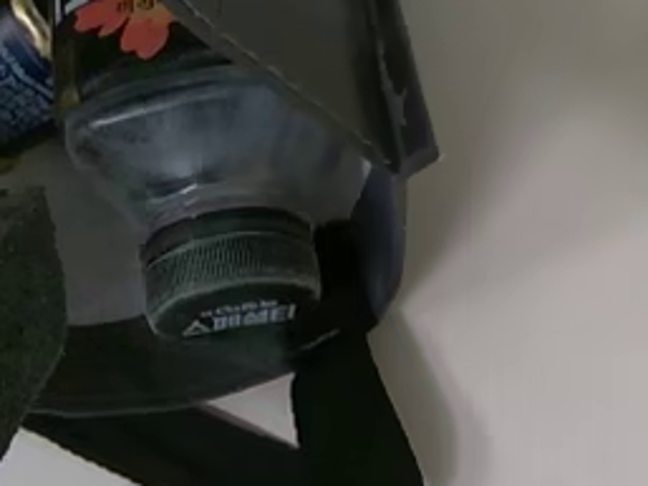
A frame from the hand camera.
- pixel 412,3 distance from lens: 28 centimeters
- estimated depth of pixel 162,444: 29 centimeters
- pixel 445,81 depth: 27 centimeters
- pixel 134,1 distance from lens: 23 centimeters
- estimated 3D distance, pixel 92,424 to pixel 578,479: 14 centimeters
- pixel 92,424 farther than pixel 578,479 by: 7 centimeters
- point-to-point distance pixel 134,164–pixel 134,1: 4 centimeters
